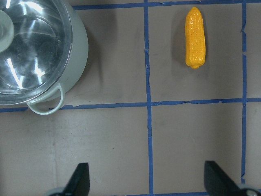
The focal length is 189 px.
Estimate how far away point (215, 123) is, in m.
0.47
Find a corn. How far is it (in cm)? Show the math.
Pixel: (194, 36)
Edges: (185, 38), (205, 37)
Apparent span = sqrt((205 - 185)^2 + (38 - 37)^2) = 20 px
Real span: about 4.3 cm
Depth = focal length * real span / apparent span = 189 * 4.3 / 20 = 40.6 cm
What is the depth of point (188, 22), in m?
0.43
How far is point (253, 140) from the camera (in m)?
0.47
